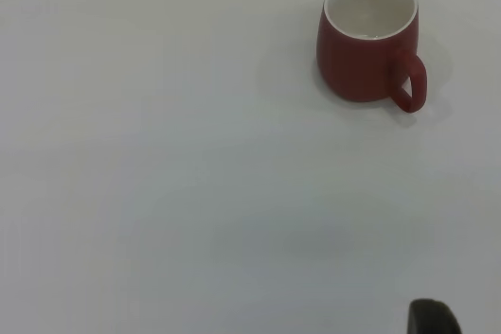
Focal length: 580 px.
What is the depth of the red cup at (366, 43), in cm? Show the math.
Real size ≈ 8.8 cm
Opposite edges: (317, 43), (417, 43)
Size in pixels = 417 − 317 = 100 px
Distance = focal length × real size ÷ size in pixels = 580 × 8.8 ÷ 100 = 51.0 cm
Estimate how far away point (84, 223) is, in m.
0.498
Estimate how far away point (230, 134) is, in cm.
53.2
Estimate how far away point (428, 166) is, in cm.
51.3
